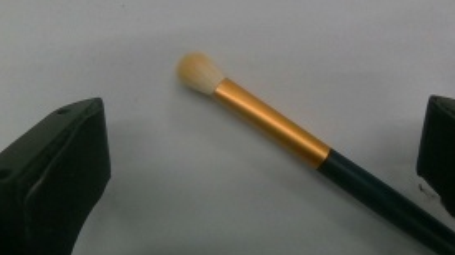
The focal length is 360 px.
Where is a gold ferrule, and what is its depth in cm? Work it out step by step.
Position in the image: (301, 144)
Edge pixels: (218, 85), (325, 160)
Span in the image = sqrt((325 - 218)^2 + (160 - 85)^2) = 131 px
Actual span ≈ 3.7 cm
Distance from the camera = focal length * actual span / span in the image = 360 * 3.7 / 131 = 10.2 cm
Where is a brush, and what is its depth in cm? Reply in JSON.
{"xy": [201, 75], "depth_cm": 10.7}
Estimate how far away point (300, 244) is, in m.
0.10
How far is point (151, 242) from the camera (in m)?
0.10
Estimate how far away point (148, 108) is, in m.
0.11
